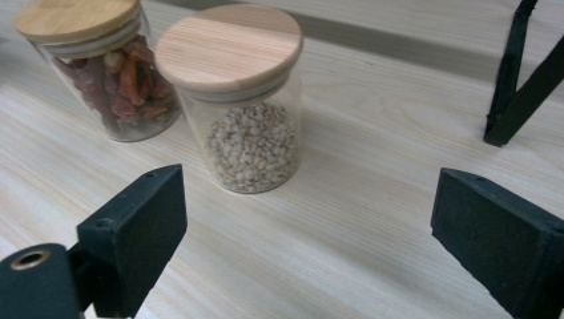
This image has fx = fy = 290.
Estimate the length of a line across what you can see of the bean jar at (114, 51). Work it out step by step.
Actual size ≈ 6.3 cm
Endpoints: (70, 89), (147, 23)
Size in pixels = sqrt((147 - 70)^2 + (89 - 23)^2) = 101 px
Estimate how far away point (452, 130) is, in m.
0.201
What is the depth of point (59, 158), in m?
0.207
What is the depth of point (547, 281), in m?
0.060
